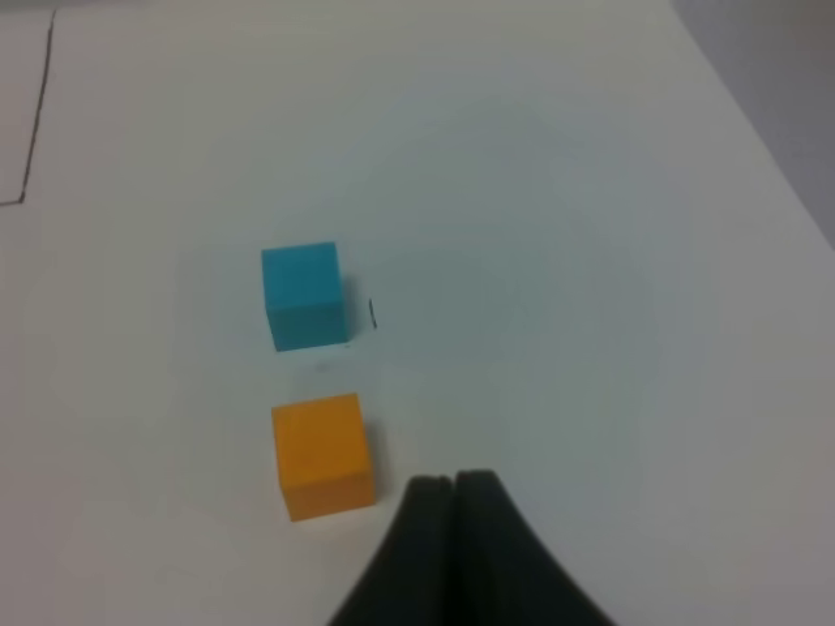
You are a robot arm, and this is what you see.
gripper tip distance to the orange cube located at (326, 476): 23 centimeters
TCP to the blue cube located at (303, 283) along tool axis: 28 centimeters
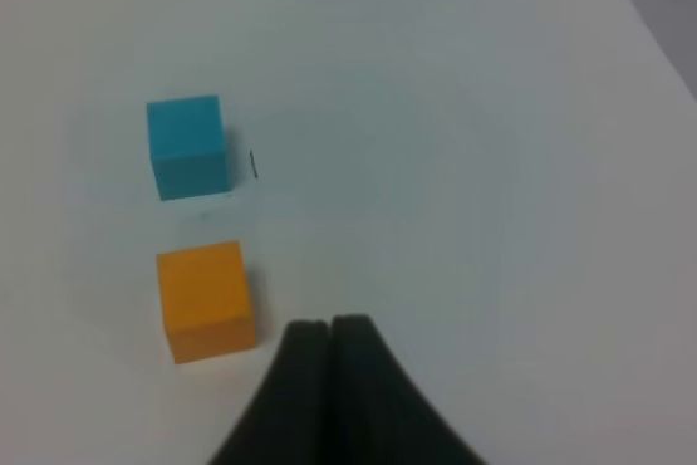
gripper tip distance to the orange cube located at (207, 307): 23 centimeters
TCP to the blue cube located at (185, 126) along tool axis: 29 centimeters
